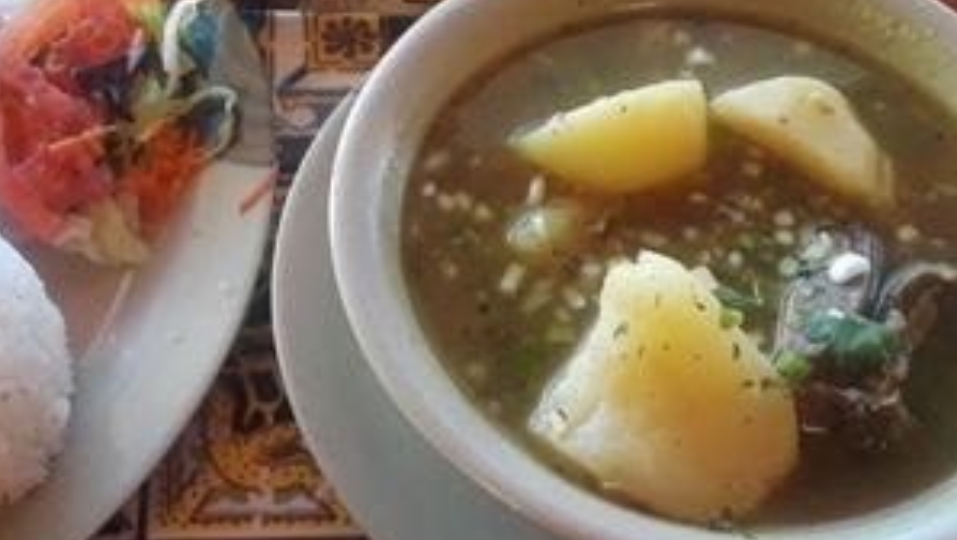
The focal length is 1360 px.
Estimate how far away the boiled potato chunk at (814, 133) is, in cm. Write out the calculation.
Edges: (719, 94), (892, 200)
Real span ≈ 4.9 cm
Apparent span = √((892 − 719)² + (200 − 94)²) = 203 px
Depth = focal length × real span / apparent span = 1360 × 4.9 / 203 = 32.8 cm
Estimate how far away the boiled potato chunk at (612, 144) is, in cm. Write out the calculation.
Edges: (514, 150), (708, 99)
Real span ≈ 4.9 cm
Apparent span = √((708 − 514)² + (150 − 99)²) = 201 px
Depth = focal length × real span / apparent span = 1360 × 4.9 / 201 = 33.2 cm
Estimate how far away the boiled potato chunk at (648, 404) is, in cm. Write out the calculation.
Edges: (580, 342), (799, 459)
Real span ≈ 5.2 cm
Apparent span = √((799 − 580)² + (459 − 342)²) = 248 px
Depth = focal length × real span / apparent span = 1360 × 5.2 / 248 = 28.5 cm
